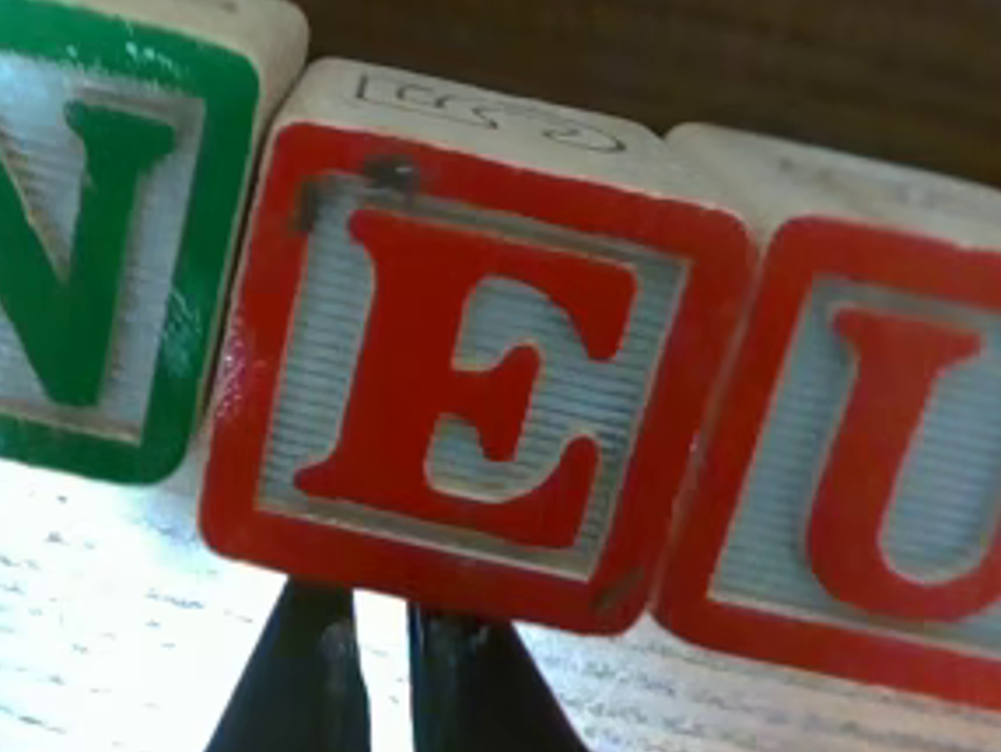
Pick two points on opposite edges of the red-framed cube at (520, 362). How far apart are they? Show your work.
Actual size ≈ 2.9 cm
Opposite edges: (235, 298), (703, 403)
Apparent size = √((703 − 235)² + (403 − 298)²) = 480 px
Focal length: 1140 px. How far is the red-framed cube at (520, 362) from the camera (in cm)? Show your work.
Distance from the camera = focal length × actual size / apparent size = 1140 × 2.9 / 480 = 6.9 cm
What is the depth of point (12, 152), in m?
0.065
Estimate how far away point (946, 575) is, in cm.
7.1
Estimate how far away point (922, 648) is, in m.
0.072
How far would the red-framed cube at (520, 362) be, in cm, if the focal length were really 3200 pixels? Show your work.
Distance from the camera = focal length × actual size / apparent size = 3200 × 2.9 / 480 = 19.3 cm
